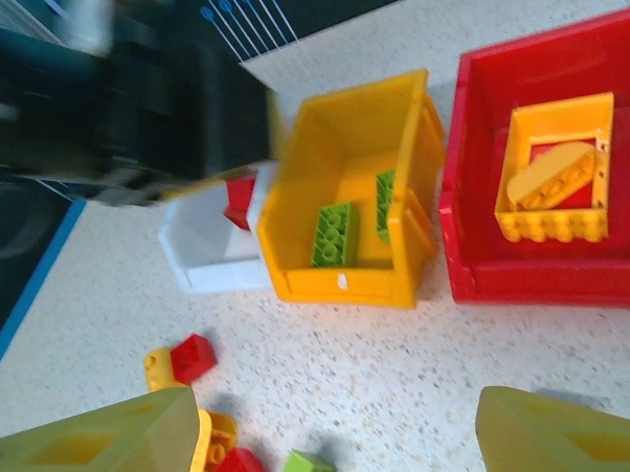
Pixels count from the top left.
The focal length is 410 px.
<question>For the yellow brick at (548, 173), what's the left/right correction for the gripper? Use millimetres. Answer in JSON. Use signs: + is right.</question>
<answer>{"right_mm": 142}</answer>
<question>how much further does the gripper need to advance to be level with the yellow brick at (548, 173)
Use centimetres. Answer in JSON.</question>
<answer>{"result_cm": 19.7}</answer>
